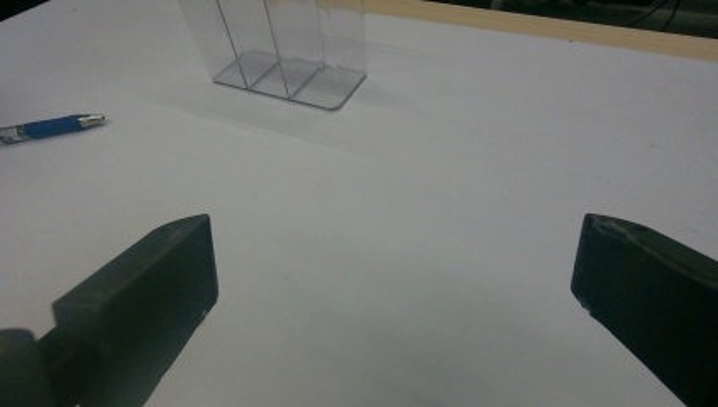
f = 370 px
Find the distance between the point at x=520, y=139 and the camera. A rough figure will do.
=> approximately 247 millimetres
the point at x=270, y=70 or the point at x=459, y=245 nearer to camera
=> the point at x=459, y=245
Tell which is farther away: the point at x=217, y=21 or the point at x=447, y=53.
=> the point at x=447, y=53
Can you tell how far the point at x=535, y=356 is from the camera? A rough figure will do.
=> approximately 159 millimetres
Distance from the point at x=447, y=53 to the point at x=24, y=312? A rough figure will do.
=> approximately 341 millimetres
Tell me the distance from the viewpoint to the point at x=24, y=312. A rough figure will do.
=> approximately 186 millimetres
